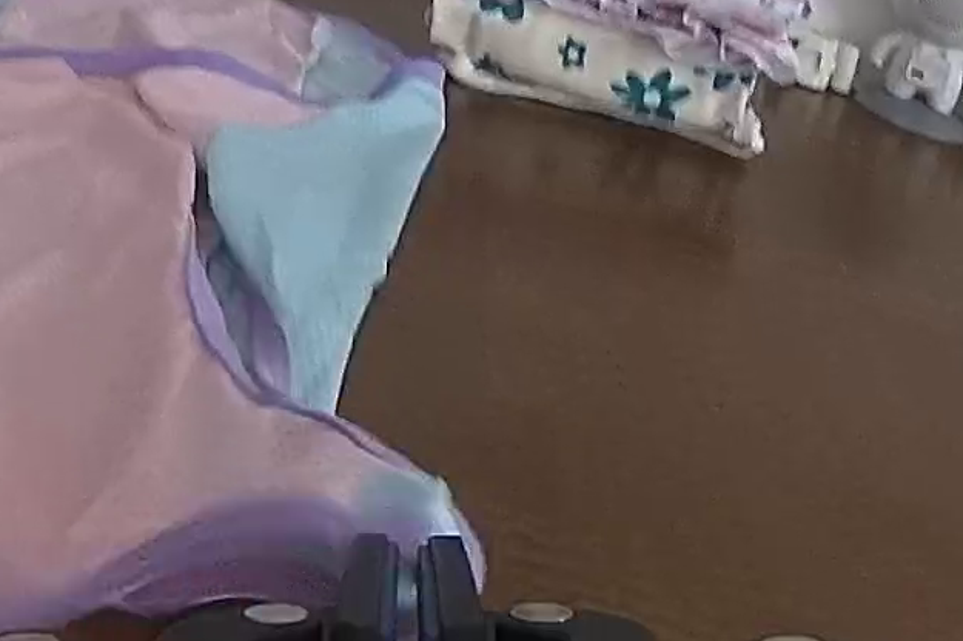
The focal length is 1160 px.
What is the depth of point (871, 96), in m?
0.697
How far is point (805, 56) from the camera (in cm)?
70.9
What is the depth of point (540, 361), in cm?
34.5
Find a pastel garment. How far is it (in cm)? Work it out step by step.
Pixel: (526, 48)
Edges: (430, 25), (753, 106)
Size in pixels = sqrt((753 - 430)^2 + (106 - 25)^2) = 333 px
Actual size ≈ 16.3 cm
Depth = focal length * actual size / size in pixels = 1160 * 16.3 / 333 = 56.8 cm
